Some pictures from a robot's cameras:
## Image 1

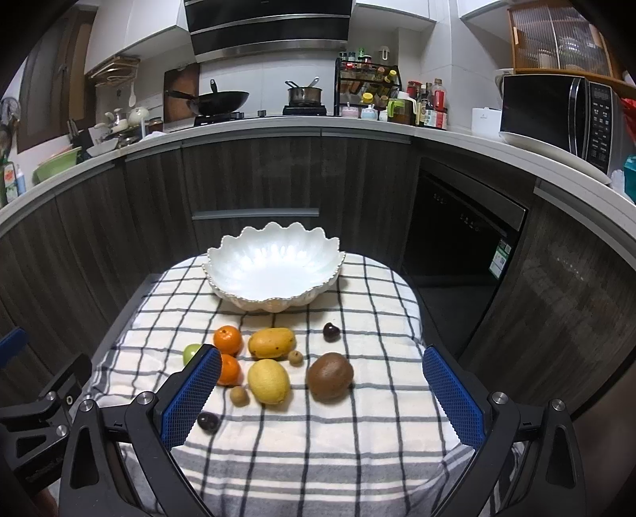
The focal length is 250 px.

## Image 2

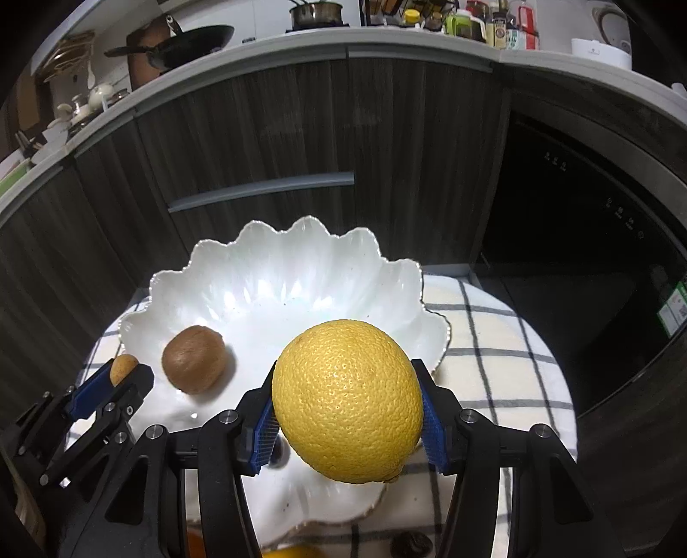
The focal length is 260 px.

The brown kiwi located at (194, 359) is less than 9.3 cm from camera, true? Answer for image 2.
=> no
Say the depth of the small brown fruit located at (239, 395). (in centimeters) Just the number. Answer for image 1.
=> 28.0
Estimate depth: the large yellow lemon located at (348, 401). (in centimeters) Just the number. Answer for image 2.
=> 7.1
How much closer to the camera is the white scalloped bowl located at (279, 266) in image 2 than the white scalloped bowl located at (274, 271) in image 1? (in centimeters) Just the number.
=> 26.5
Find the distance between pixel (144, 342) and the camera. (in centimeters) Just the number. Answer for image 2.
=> 20.2
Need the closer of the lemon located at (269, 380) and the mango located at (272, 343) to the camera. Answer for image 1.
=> lemon
